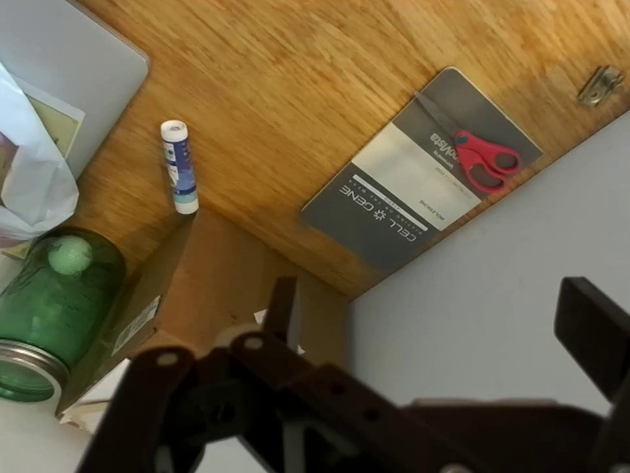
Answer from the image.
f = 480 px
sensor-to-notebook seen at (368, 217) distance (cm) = 50.0
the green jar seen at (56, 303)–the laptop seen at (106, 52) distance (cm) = 23.9
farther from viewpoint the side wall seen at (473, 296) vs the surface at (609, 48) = side wall seen at (473, 296)
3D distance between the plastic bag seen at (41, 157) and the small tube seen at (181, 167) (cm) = 11.4
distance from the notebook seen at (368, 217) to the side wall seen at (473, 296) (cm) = 13.2
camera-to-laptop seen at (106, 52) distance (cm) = 39.5
